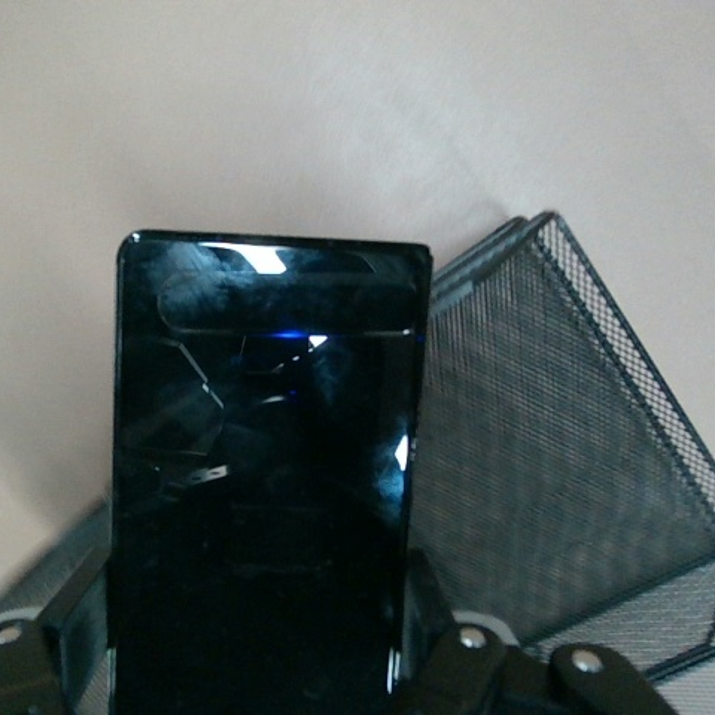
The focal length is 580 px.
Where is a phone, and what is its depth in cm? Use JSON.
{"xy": [268, 371], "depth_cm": 13.1}
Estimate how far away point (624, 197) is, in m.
0.312
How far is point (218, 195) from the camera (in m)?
0.341
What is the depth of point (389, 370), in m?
0.131
